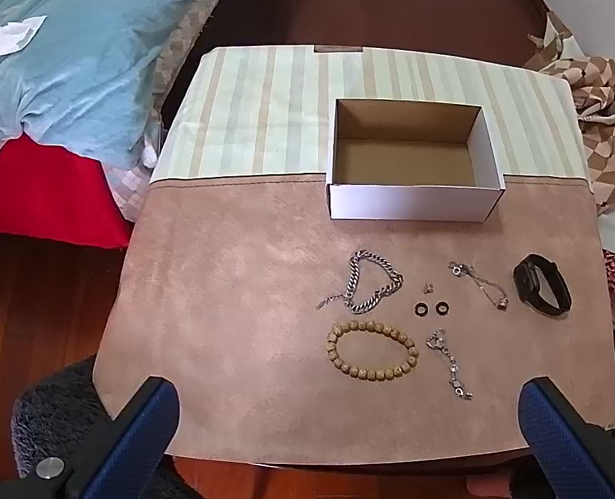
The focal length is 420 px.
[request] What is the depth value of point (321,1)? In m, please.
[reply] 1.373 m.
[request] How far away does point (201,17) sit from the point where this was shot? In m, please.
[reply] 0.708 m.
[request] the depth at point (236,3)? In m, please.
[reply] 1.406 m.
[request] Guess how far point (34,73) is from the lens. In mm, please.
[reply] 423 mm.
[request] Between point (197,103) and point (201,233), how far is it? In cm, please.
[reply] 21.3 cm.
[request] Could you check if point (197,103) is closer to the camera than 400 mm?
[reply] No.
